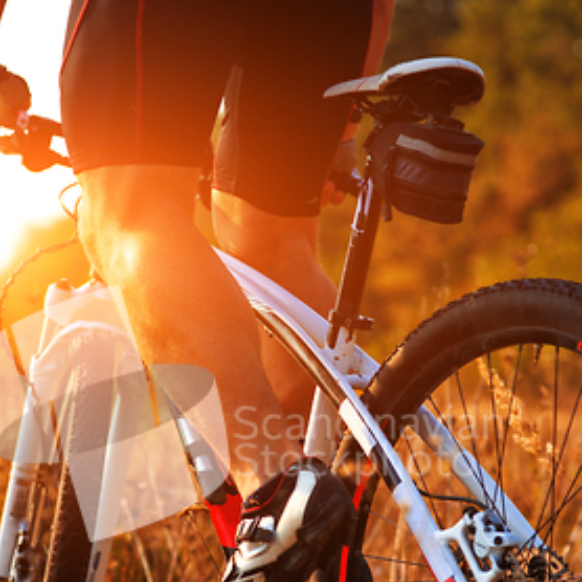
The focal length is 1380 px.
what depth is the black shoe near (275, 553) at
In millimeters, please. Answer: About 1489 mm.
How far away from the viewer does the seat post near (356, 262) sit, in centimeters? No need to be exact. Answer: About 166 cm.
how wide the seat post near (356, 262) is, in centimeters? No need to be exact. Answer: About 3 cm.
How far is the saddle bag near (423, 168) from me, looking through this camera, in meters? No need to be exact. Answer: About 1.55 m.
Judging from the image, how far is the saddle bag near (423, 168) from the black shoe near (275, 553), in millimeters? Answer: About 461 mm.
